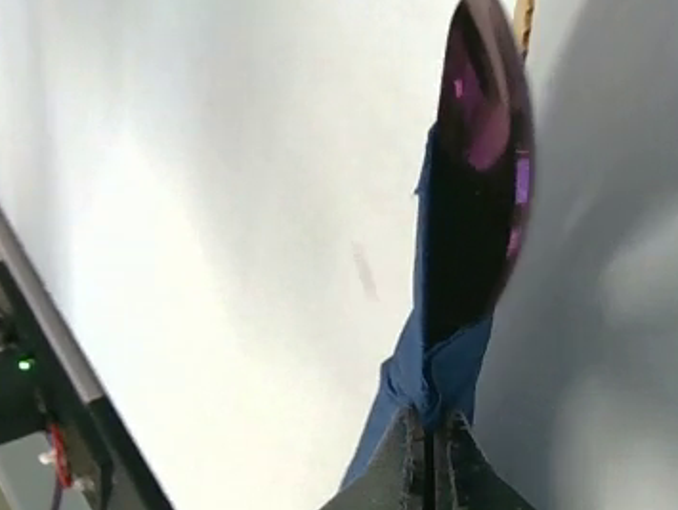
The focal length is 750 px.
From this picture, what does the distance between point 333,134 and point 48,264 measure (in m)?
0.34

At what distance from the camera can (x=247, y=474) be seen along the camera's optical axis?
1.013 ft

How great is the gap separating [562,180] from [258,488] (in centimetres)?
20.8

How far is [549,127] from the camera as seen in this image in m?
0.14

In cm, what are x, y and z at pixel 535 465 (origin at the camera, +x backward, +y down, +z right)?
(-16.6, 4.9, 4.5)

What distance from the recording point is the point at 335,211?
210 millimetres

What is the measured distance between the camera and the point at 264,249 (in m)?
0.25

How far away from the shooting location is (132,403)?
1.370ft

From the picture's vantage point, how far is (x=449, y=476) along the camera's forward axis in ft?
0.33

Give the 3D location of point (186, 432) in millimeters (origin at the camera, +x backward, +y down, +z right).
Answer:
(-356, 84, -71)

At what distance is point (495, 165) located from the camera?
115 mm

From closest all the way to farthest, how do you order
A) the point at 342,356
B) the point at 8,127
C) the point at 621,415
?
the point at 621,415, the point at 342,356, the point at 8,127

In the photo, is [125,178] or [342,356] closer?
[342,356]

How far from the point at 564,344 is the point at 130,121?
0.721ft

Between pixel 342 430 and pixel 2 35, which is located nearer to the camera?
pixel 342 430

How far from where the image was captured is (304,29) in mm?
203

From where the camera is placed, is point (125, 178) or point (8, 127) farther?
point (8, 127)

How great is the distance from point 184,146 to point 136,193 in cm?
6.0

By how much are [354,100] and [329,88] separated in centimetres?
1.0

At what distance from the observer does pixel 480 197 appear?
0.12 meters

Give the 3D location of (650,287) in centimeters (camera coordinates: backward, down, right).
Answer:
(-13.1, 0.6, 5.7)

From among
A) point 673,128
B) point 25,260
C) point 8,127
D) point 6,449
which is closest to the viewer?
point 673,128

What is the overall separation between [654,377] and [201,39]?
0.586ft
